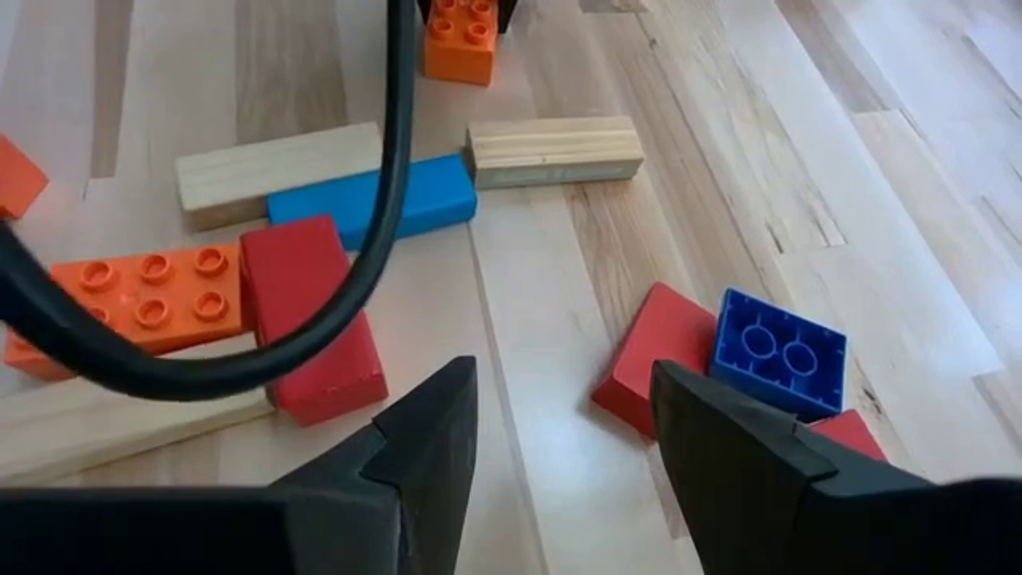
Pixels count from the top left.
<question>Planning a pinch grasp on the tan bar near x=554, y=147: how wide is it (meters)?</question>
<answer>I'd say 0.028 meters.</answer>
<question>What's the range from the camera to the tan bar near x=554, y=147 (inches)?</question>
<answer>I'd say 8.7 inches.</answer>
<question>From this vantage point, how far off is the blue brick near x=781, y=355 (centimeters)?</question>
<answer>18.4 centimeters or so.</answer>
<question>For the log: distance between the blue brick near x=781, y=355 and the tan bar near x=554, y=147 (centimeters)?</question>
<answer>My estimate is 12.0 centimeters.</answer>
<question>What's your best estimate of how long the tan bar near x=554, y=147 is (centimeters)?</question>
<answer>7.6 centimeters end to end.</answer>
